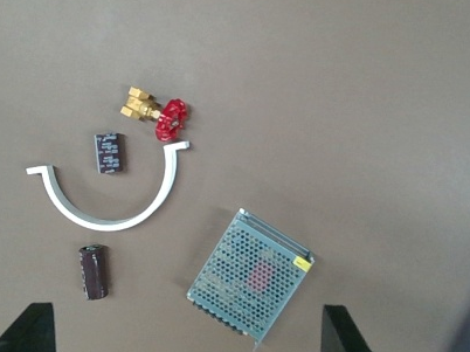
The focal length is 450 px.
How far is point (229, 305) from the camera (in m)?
0.521
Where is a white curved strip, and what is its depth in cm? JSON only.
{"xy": [63, 205], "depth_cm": 54.9}
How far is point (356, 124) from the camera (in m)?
0.529
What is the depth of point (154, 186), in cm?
55.6
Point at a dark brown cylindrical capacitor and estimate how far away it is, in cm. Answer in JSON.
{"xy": [94, 261], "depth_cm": 54.9}
